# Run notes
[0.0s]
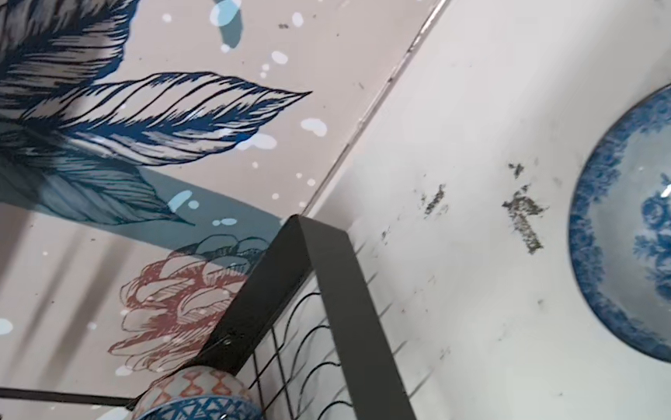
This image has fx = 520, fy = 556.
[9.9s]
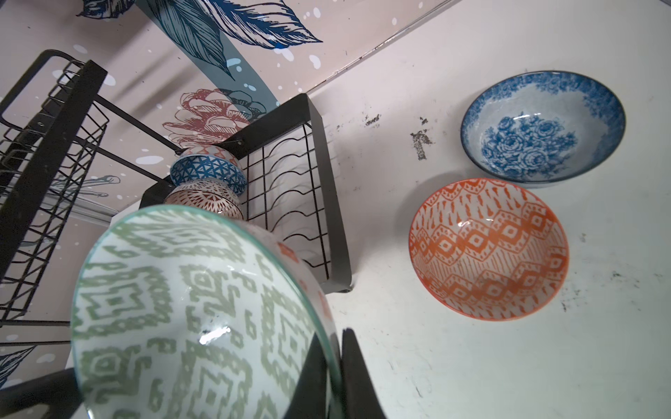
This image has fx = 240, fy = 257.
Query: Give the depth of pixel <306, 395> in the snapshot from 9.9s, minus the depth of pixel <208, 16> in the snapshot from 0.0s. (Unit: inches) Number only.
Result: -17.0
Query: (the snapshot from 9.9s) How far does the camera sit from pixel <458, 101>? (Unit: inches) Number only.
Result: 12.8
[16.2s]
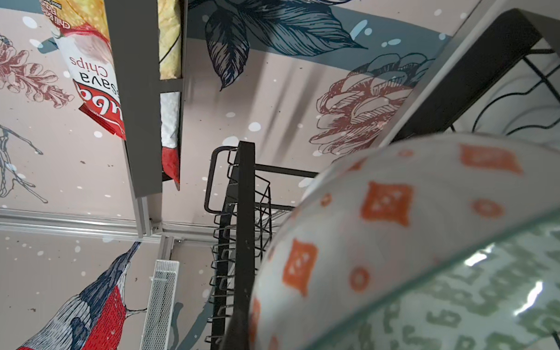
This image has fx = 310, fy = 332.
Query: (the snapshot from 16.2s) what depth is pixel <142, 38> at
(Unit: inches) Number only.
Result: 9.0
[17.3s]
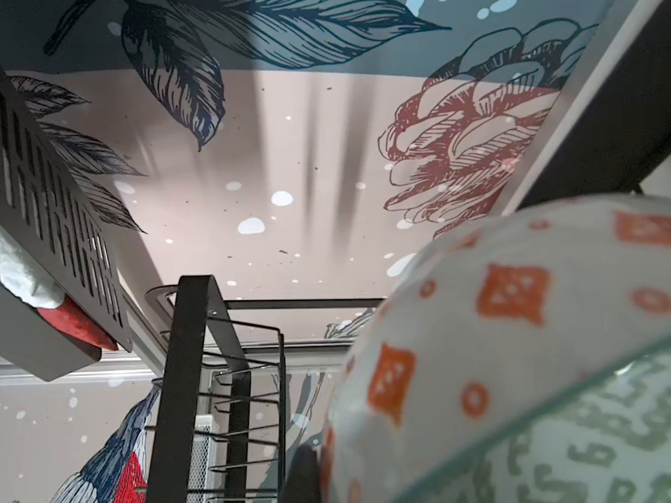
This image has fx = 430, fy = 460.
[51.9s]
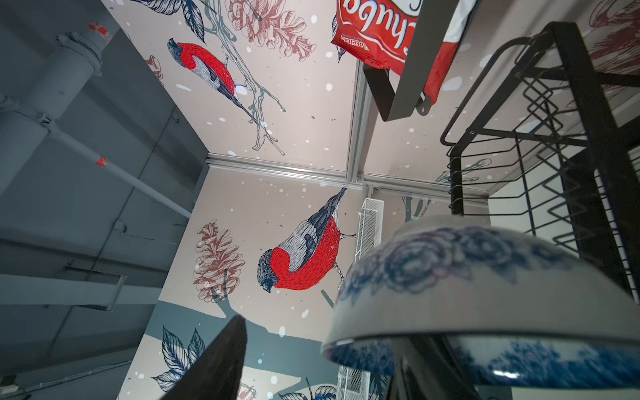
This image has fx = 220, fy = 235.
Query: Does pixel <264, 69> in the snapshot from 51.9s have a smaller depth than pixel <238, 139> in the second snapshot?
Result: No.
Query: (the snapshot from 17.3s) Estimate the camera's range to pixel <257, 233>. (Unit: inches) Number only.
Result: 19.8
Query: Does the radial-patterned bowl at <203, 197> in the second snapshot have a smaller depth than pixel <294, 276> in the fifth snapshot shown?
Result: Yes.
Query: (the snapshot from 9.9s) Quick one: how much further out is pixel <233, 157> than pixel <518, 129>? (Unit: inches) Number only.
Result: 5.2
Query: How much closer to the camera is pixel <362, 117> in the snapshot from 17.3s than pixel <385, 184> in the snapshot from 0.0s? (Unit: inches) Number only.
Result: 4.6
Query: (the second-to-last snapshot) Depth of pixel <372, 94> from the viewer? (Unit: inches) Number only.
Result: 13.3
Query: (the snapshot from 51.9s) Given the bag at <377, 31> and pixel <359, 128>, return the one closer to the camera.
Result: bag at <377, 31>
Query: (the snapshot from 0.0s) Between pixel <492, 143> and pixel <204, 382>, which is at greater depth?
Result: pixel <204, 382>
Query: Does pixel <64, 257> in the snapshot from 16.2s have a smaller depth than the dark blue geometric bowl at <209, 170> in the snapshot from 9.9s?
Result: No.
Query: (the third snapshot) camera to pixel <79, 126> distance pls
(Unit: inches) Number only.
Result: 21.2
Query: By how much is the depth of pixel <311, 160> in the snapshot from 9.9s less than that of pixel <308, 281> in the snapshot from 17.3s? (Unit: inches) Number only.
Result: 9.0
